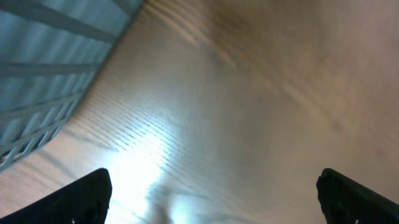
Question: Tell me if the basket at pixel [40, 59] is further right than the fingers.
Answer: no

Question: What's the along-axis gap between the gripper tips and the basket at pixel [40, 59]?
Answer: about 65 millimetres

